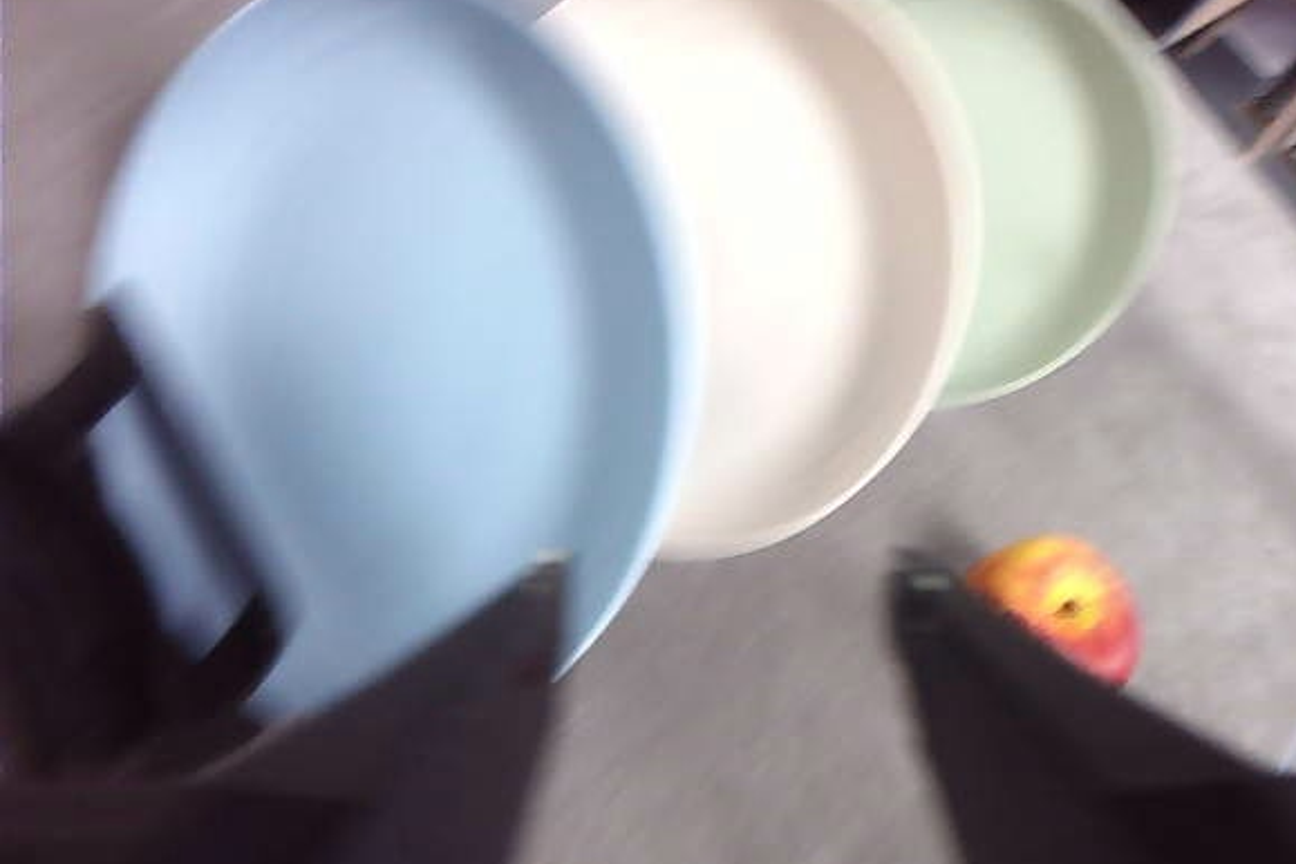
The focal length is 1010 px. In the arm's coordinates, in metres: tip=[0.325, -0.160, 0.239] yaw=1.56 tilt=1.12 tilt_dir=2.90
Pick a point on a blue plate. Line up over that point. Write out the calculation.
Blue plate: pixel (383, 289)
Spot straight below the gripper: below the image
Error right in the image ≈ -0.053 m
Error up in the image ≈ 0.143 m
Image right, in the arm's axes = (cos(yaw), sin(yaw)) = (cos(1.56), sin(1.56)) = (0.011, 1.000)
Image up, in the arm's axes = (-sin(yaw), cos(yaw)) = (-1.000, 0.011)
Move = error right × image right + error up × image up = -0.053 × (0.011, 1.000) + 0.143 × (-1.000, 0.011) = (-0.144, -0.051) m
Goal = tip + move = (0.325, -0.160) + (-0.144, -0.051) = (0.181, -0.211) m
Length of the move = √((-0.144)² + (-0.051)²) = 0.153 m
Lined up already (within 0.02 m)? 0.153 ≥ 0.02, so no
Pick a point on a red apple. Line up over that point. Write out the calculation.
Red apple: pixel (1057, 600)
Spot straight below the gripper: below the image
Error right in the image ≈ 0.223 m
Error up in the image ≈ 0.130 m
Image right, in the arm's axes = (cos(yaw), sin(yaw)) = (cos(1.56), sin(1.56)) = (0.011, 1.000)
Image up, in the arm's axes = (-sin(yaw), cos(yaw)) = (-1.000, 0.011)
Move = error right × image right + error up × image up = 0.223 × (0.011, 1.000) + 0.130 × (-1.000, 0.011) = (-0.128, 0.224) m
Goal = tip + move = (0.325, -0.160) + (-0.128, 0.224) = (0.197, 0.064) m
Length of the move = √((-0.128)² + 0.224²) = 0.258 m
Lined up already (within 0.02 m)? 0.258 ≥ 0.02, so no
